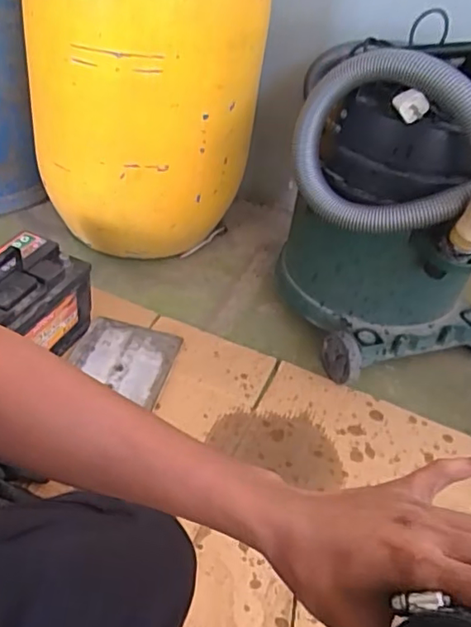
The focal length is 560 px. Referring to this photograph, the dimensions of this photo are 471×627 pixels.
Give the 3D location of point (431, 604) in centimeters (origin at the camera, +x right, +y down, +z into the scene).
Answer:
(10.0, 15.2, 31.5)

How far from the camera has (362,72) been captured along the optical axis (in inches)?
34.38

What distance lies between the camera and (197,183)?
112.9 cm

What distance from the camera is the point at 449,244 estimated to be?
90.3 centimetres

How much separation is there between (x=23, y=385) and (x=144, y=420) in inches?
3.31

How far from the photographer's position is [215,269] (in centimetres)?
127.3

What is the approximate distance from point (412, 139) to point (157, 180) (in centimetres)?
46.4

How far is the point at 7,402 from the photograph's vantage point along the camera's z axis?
33.6cm

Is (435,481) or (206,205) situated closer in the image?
(435,481)

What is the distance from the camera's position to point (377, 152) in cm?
91.7

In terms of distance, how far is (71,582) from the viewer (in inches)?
18.10

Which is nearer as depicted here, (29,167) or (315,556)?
(315,556)

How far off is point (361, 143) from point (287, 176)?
566 millimetres

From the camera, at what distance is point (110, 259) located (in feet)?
4.198

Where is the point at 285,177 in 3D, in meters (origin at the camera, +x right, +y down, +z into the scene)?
(0.124, -0.360, 1.497)

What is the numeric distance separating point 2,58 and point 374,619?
1185 mm

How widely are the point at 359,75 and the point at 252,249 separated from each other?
0.572 meters

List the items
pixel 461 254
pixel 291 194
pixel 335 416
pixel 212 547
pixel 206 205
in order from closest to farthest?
pixel 212 547, pixel 461 254, pixel 335 416, pixel 206 205, pixel 291 194

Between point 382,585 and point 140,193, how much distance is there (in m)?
0.900

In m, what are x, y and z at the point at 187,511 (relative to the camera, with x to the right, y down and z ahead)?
(-0.033, 0.129, 0.369)

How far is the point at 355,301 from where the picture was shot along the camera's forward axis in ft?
3.490

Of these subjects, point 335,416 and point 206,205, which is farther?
point 206,205

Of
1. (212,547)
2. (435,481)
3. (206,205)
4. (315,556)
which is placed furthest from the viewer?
(206,205)
